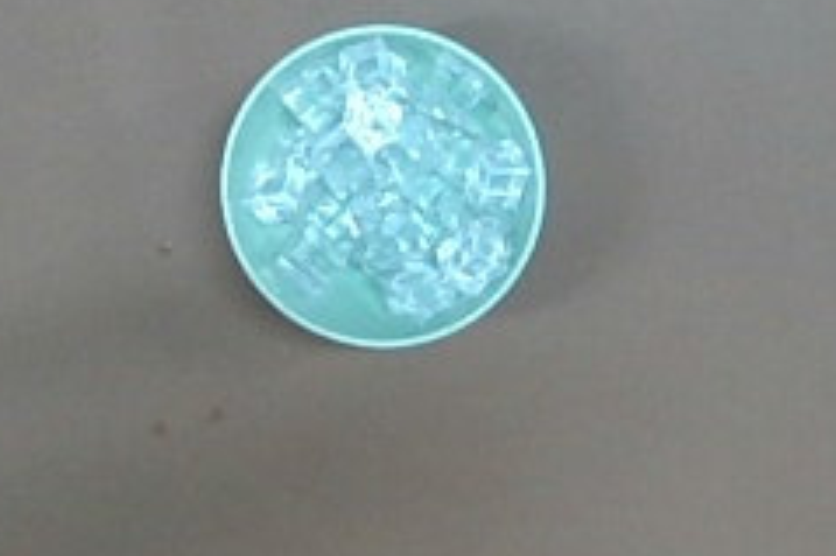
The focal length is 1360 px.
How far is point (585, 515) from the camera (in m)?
0.635
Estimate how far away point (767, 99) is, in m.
0.606
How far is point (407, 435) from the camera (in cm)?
63.1
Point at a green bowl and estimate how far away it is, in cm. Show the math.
Location: (348, 312)
Edges: (222, 187), (543, 187)
Size in the image = 543 - 222 = 321 px
Real size: about 13.5 cm
Depth = focal length * real size / size in the image = 1360 * 13.5 / 321 = 57.2 cm
